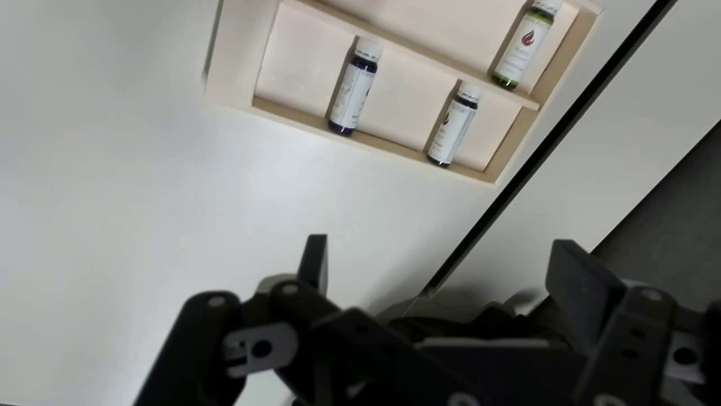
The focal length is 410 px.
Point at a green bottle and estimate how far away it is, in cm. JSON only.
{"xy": [521, 47], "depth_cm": 34.7}
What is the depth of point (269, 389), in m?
0.55
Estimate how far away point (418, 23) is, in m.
0.34
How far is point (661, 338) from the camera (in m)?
0.09
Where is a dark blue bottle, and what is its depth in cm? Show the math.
Position in the image: (354, 91)
Edge pixels: (337, 132), (372, 41)
Size in pixels = sqrt((372 - 337)^2 + (132 - 41)^2) = 97 px
Physical size ≈ 7.8 cm
Distance from the camera = focal length * physical size / size in pixels = 410 * 7.8 / 97 = 33.0 cm
